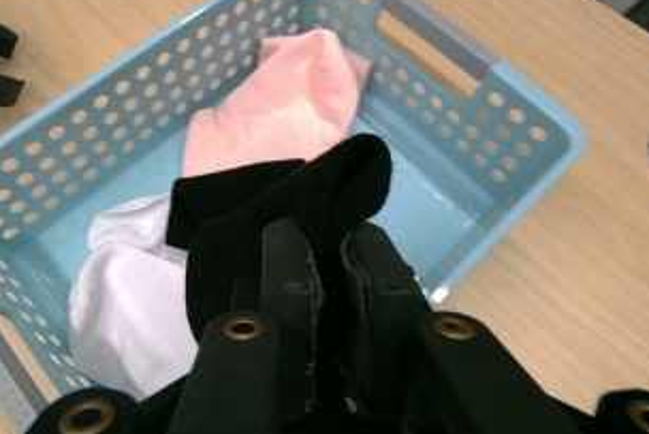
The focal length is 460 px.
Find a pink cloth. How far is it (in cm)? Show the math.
Pixel: (285, 114)
Edges: (203, 110), (362, 88)
Span in pixels = sqrt((362 - 203)^2 + (110 - 88)^2) = 161 px
Real span: about 11.0 cm
Distance from the camera = focal length * real span / span in pixels = 460 * 11.0 / 161 = 31.4 cm
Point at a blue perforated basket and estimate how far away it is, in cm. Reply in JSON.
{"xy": [485, 146], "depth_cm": 28.8}
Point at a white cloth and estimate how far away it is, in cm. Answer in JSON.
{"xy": [133, 347], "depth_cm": 26.9}
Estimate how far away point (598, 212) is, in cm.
31.2
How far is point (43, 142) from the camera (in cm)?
25.4
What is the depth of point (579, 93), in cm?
34.7
